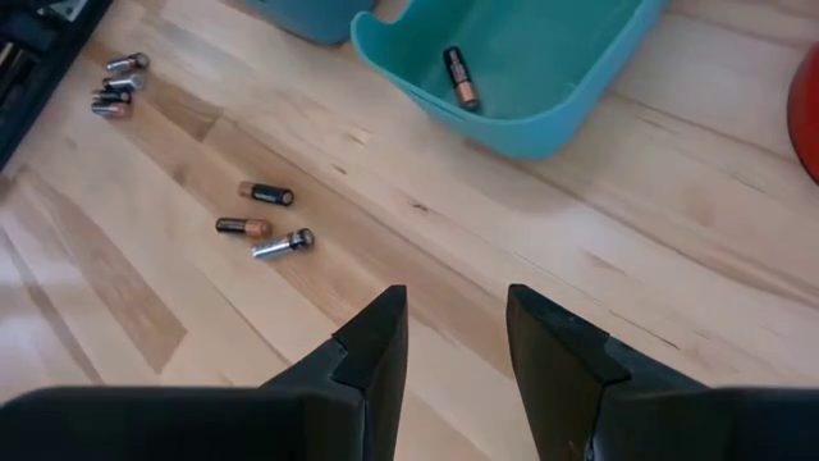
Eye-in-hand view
1. The gripper needs to line up with the black-and-copper battery at (271, 194); what side-to-side move does that take (cm)? Number only. Use signs: + is right.
-12.4
2. Relative to the gripper, is the silver battery at (297, 241) on the left?
Yes.
3. Is the small battery at (254, 228) leftwards compared to the claw?
Yes.
4. By how much should the gripper move forward to bring its tips level with the silver battery at (297, 241) (cm)? Number only.
19.3
5. Along the approach axis, how far is the black-and-copper battery at (271, 194) ahead of the jaws (cm)? Number only.
22.6
6. How much more forward travel do the fingers need to be level with the small battery at (254, 228) (cm)? Number only.
21.4
